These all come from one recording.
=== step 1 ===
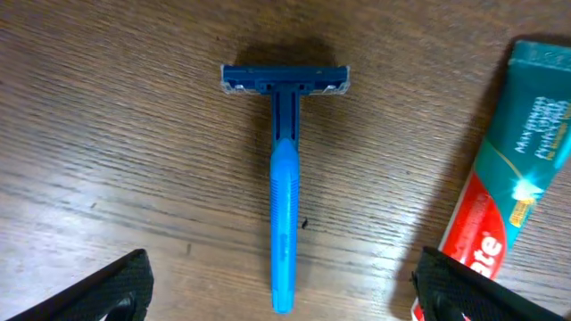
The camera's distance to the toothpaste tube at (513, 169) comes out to 4.1 in.
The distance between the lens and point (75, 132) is 4.4 in.
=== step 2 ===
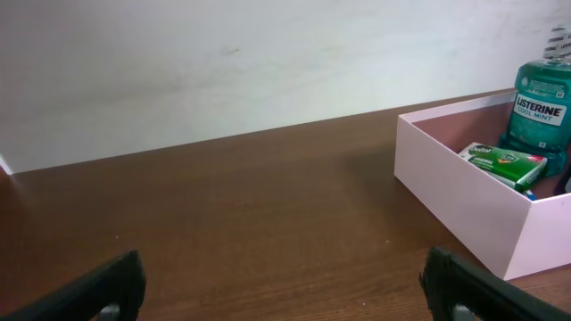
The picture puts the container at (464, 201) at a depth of 11.3 in.
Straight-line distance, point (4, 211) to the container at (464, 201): 27.0 in.
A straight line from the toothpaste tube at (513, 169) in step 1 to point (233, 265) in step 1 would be 4.8 in long.
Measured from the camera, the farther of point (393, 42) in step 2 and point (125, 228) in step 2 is point (393, 42) in step 2.
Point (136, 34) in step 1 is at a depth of 3.9 in.
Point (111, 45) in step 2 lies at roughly 20.7 in from the camera.
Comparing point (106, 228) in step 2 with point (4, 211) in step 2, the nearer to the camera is point (106, 228) in step 2.
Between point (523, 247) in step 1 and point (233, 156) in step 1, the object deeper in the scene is point (523, 247) in step 1.
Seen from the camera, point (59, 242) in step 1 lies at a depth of 5.2 in.
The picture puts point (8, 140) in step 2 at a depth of 23.2 in.
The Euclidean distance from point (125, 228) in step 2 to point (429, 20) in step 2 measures 25.2 in.
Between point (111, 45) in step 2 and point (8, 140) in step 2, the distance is 12.2 in.
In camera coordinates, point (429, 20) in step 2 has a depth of 21.9 in.
